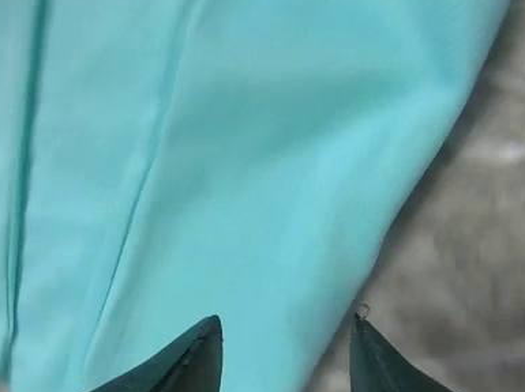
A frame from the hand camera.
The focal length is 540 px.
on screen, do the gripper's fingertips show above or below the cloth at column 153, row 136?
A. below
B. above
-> A
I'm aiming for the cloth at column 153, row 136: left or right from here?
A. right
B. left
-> B
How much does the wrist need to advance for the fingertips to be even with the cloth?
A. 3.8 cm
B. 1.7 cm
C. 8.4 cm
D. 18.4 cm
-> C
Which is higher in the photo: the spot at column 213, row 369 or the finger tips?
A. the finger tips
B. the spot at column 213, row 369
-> A
